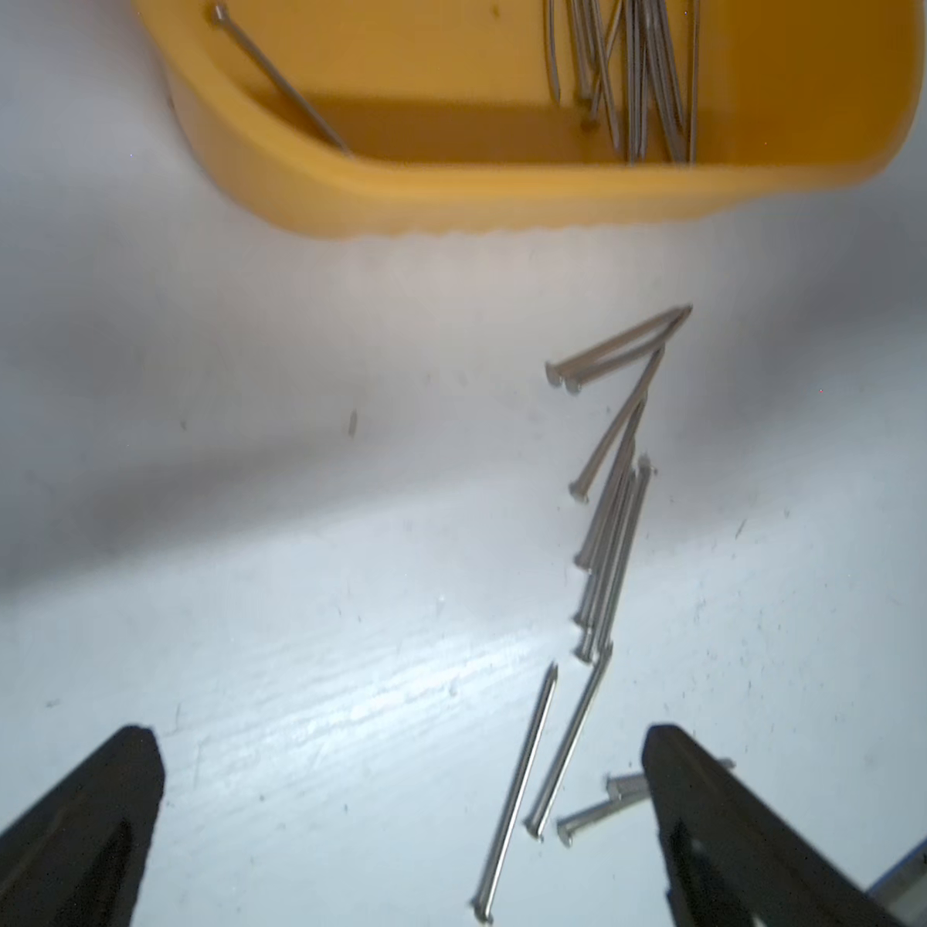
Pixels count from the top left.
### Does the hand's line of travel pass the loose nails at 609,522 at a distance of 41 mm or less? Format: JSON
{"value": false}

